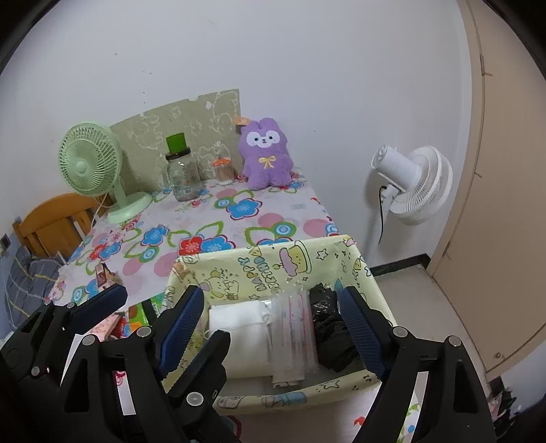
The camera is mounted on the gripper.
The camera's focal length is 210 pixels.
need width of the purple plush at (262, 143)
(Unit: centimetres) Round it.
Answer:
12 centimetres
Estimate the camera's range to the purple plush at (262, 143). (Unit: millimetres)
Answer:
525 millimetres
